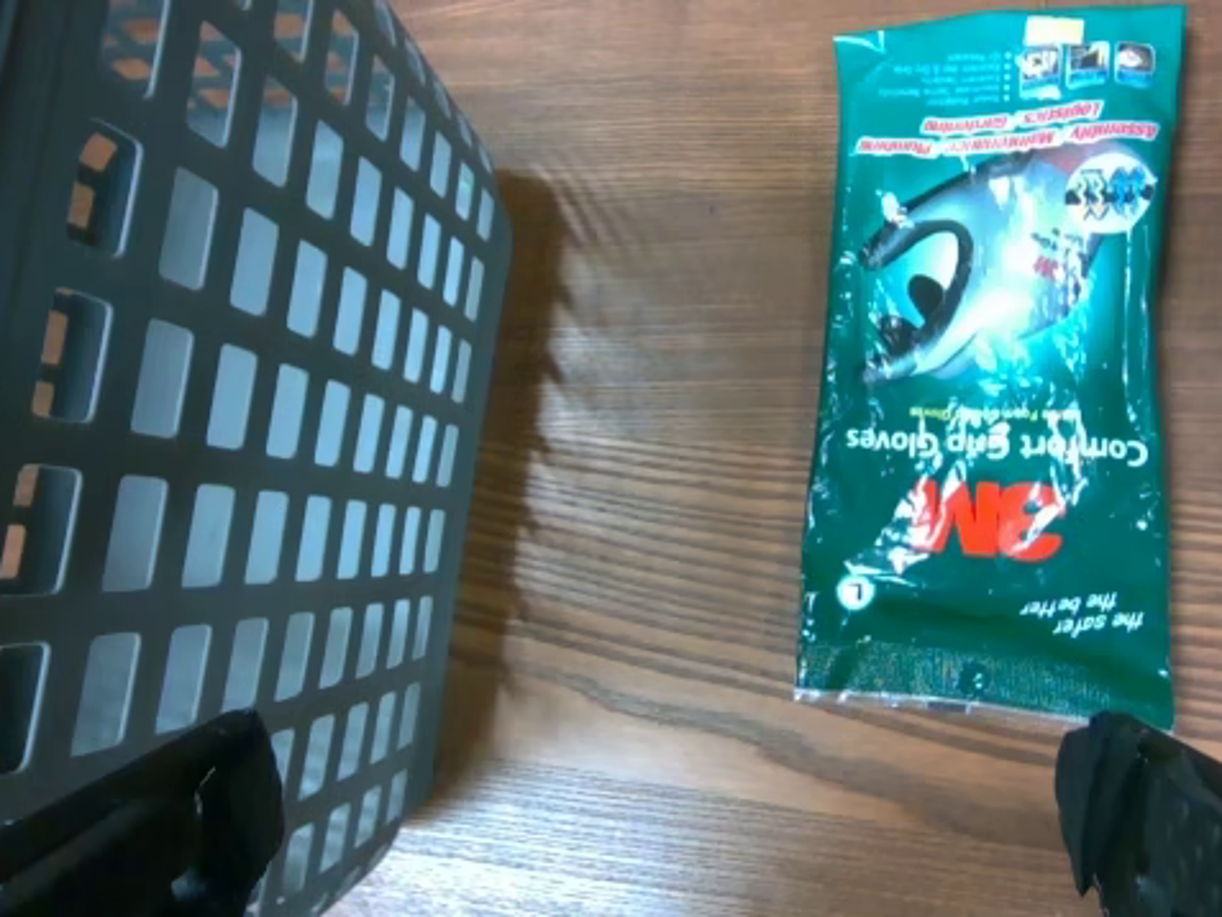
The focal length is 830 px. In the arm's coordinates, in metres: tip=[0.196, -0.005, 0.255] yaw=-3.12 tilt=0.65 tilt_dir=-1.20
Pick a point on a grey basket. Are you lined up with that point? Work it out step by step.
Grey basket: pixel (180, 329)
Where the gripper would land if lowered straight down: (832, 635)
Error right in the image ~ -0.136 m
Error up in the image ~ 0.078 m
Image right, in the arm's axes = (cos(yaw), sin(yaw)) = (cos(-3.12), sin(-3.12)) = (-1.000, -0.022)
Image up, in the arm's axes = (-sin(yaw), cos(yaw)) = (0.022, -1.000)
Move = error right * image right + error up * image up = -0.136 * (-1.000, -0.022) + 0.078 * (0.022, -1.000) = (0.138, -0.075) m
Goal = tip + move = (0.196, -0.005) + (0.138, -0.075) = (0.334, -0.080) m
Distance to move = sqrt(0.138**2 + (-0.075)**2) = 0.157 m
Lined up (within 0.02 m)? 0.157 >= 0.02, so no
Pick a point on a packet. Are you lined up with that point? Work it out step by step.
Packet: pixel (990, 508)
Where the gripper would land if lowered straight down: (832, 635)
Error right in the image ~ 0.063 m
Error up in the image ~ 0.051 m
Image right, in the arm's axes = (cos(yaw), sin(yaw)) = (cos(-3.12), sin(-3.12)) = (-1.000, -0.022)
Image up, in the arm's axes = (-sin(yaw), cos(yaw)) = (0.022, -1.000)
Move = error right * image right + error up * image up = 0.063 * (-1.000, -0.022) + 0.051 * (0.022, -1.000) = (-0.062, -0.052) m
Goal = tip + move = (0.196, -0.005) + (-0.062, -0.052) = (0.134, -0.057) m
Distance to move = sqrt((-0.062)**2 + (-0.052)**2) = 0.081 m
Lined up (within 0.02 m)? 0.081 >= 0.02, so no
